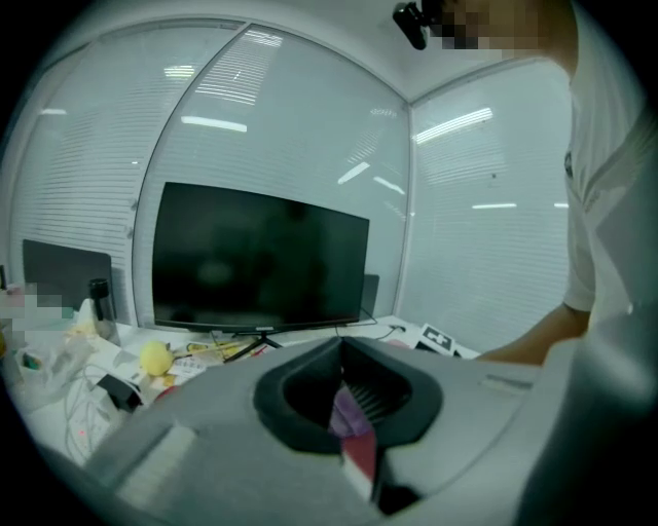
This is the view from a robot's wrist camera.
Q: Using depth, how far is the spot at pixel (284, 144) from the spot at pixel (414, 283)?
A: 0.989 meters
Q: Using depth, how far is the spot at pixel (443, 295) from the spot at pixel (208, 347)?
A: 1.037 meters
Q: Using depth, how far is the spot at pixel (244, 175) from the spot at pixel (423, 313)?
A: 1.104 meters
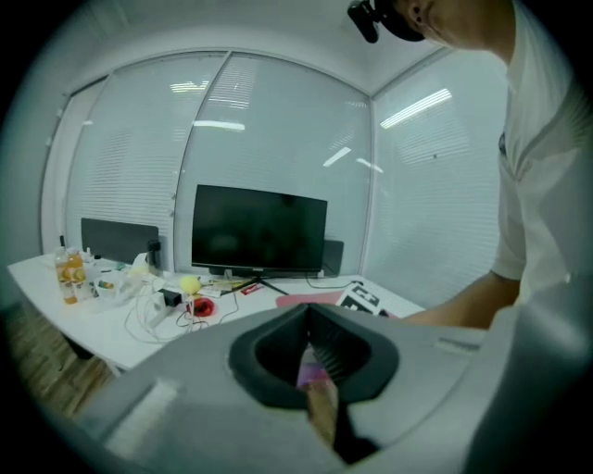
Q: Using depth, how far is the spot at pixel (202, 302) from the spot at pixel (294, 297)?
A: 0.397 meters
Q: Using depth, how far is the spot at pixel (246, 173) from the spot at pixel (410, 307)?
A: 1.169 meters
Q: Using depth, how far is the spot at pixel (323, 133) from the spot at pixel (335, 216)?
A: 0.597 meters
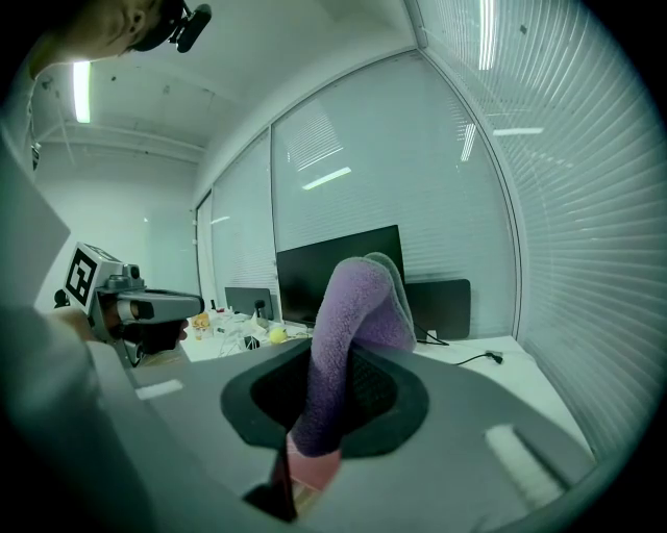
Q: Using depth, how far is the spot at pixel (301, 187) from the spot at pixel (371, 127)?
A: 0.541 meters
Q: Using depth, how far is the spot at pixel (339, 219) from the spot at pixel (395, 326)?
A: 0.761 meters
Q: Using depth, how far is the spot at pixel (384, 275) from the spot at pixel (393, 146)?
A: 0.831 meters
